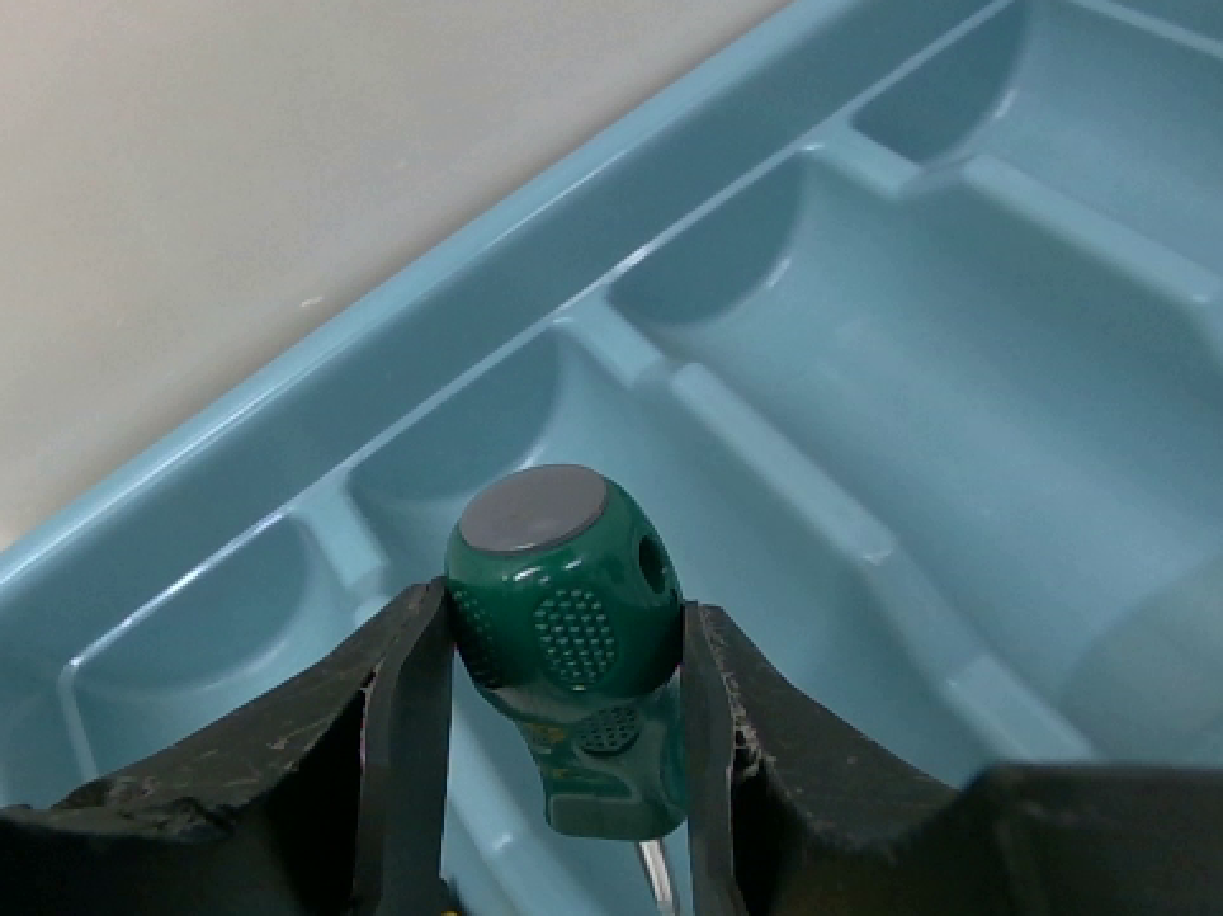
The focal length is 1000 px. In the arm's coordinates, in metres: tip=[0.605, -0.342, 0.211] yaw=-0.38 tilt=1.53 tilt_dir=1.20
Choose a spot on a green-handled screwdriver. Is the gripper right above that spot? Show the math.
Green-handled screwdriver: at (562, 582)
Where the gripper would land: (563, 625)
Error right in the image ≈ 0.007 m
Error up in the image ≈ -0.006 m (measured in the arm's xy plane; from this camera angle, the point appears above the landing spot)
Image right, in the arm's axes = (cos(yaw), sin(yaw)) = (cos(-0.38), sin(-0.38)) = (0.929, -0.371)
Image up, in the arm's axes = (-sin(yaw), cos(yaw)) = (0.371, 0.929)
Move = error right · image right + error up · image up = 0.007 · (0.929, -0.371) + (-0.006) · (0.371, 0.929) = (0.004, -0.008) m
Target = tip + move = (0.605, -0.342) + (0.004, -0.008) = (0.609, -0.350) m
Distance to move = √(0.004² + (-0.008)²) = 0.009 m
Lined up (within 0.02 m)? 0.009 < 0.02, so yes
